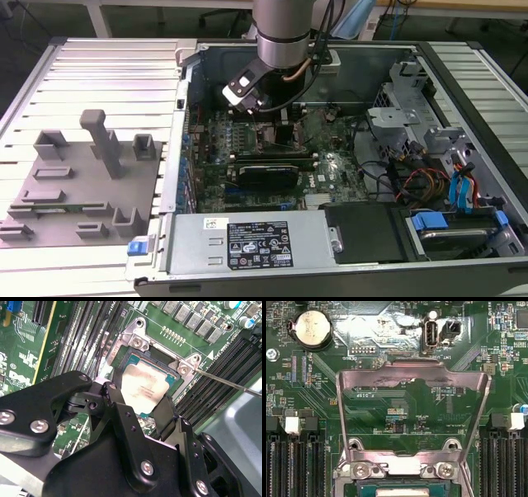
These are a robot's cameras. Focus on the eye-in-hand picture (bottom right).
How far from the camera would you say the coin battery near column 309, row 329 is? A rough figure will do. Write numbers in words.

sixteen centimetres

Tell me the distance from the camera to the green motherboard near column 373, row 328. A rough figure will do. Write numbers in words.

seventeen centimetres

Check: the point at column 363, row 319 nearer than 7 centimetres to camera? True or false?

false

Give me the direct distance from the point at column 494, row 312 to the point at column 363, row 319. A rough figure will do. Write numbers in words.

eight centimetres

